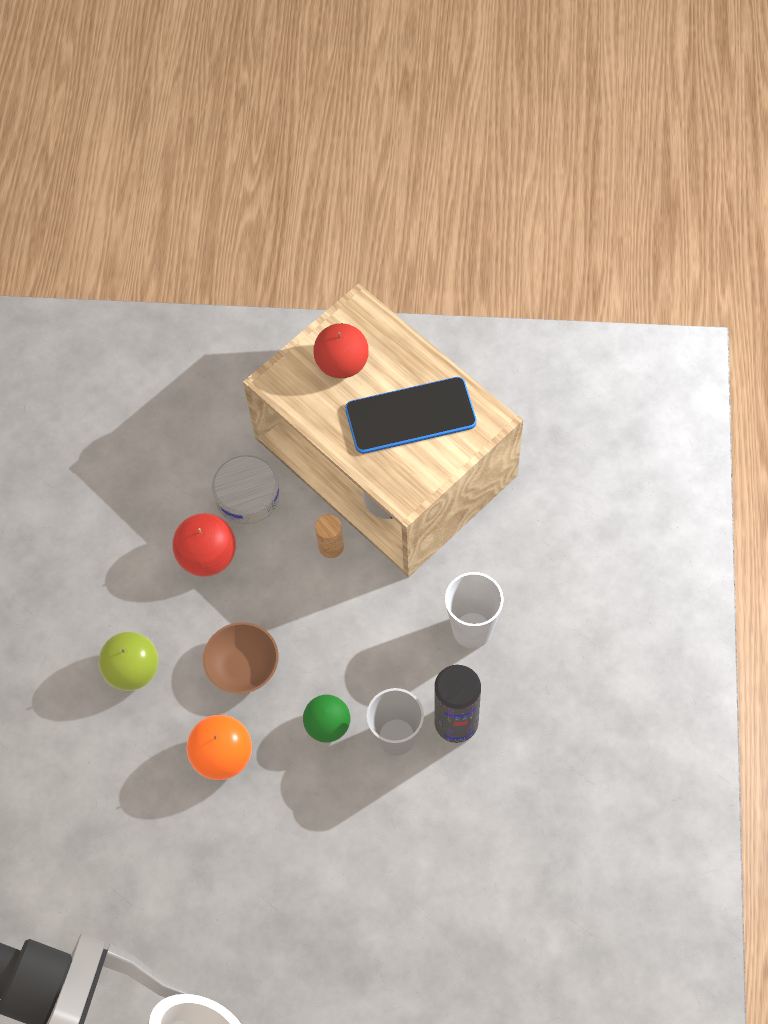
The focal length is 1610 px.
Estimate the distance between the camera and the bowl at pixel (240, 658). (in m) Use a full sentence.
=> From the lens, the bowl at pixel (240, 658) is about 1.98 m away.
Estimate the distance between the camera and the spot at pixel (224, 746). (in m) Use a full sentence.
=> From the lens, the spot at pixel (224, 746) is about 1.86 m away.
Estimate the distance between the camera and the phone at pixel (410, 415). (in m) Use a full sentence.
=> From the lens, the phone at pixel (410, 415) is about 1.94 m away.
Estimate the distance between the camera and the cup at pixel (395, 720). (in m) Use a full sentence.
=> From the lens, the cup at pixel (395, 720) is about 1.94 m away.
